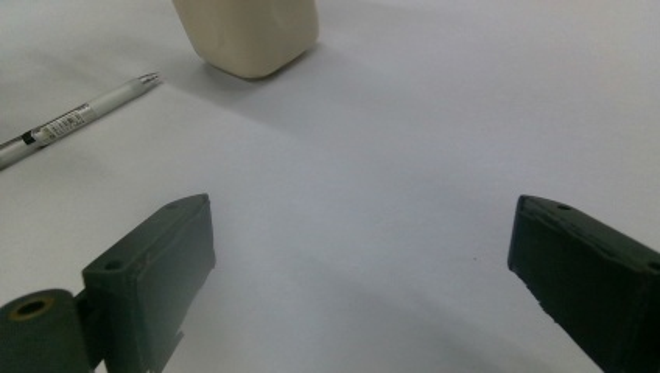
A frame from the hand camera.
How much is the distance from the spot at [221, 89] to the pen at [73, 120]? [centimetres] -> 9.8 cm.
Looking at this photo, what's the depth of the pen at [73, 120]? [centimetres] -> 22.4 cm.
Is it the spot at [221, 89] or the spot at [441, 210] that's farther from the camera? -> The spot at [221, 89].
